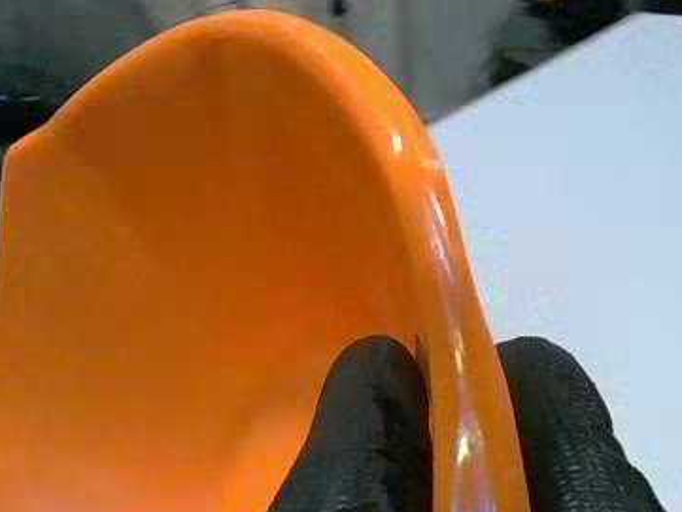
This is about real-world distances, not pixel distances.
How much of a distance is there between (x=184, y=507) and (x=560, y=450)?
0.134 metres

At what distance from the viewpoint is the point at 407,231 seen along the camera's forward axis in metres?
0.076

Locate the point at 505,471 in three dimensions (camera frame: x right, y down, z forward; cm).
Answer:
(1.4, 1.8, 6.3)

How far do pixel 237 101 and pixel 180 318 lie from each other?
2.70 inches

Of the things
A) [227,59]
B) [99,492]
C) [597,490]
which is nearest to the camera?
[597,490]

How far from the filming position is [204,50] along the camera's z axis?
0.117 metres

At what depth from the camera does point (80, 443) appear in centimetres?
18.5

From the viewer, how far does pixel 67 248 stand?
0.562 feet

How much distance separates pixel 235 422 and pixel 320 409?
0.329ft

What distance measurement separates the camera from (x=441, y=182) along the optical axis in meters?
0.078

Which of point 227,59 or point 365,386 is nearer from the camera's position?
point 365,386

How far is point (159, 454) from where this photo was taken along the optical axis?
0.183 metres

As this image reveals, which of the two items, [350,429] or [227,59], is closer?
[350,429]

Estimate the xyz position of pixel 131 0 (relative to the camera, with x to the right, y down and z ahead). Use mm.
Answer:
(-182, -222, 704)

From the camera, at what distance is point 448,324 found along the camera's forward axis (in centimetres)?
6.9

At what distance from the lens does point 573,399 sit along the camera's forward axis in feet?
0.242

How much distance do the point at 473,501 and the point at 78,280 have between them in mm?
133

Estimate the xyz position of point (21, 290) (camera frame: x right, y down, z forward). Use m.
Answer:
(-0.071, 0.008, 0.176)

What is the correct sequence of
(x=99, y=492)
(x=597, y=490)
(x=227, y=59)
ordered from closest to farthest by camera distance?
(x=597, y=490) → (x=227, y=59) → (x=99, y=492)

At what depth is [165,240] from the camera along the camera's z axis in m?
0.163

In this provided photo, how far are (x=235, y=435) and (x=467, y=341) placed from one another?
118 millimetres

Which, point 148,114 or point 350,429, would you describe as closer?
point 350,429
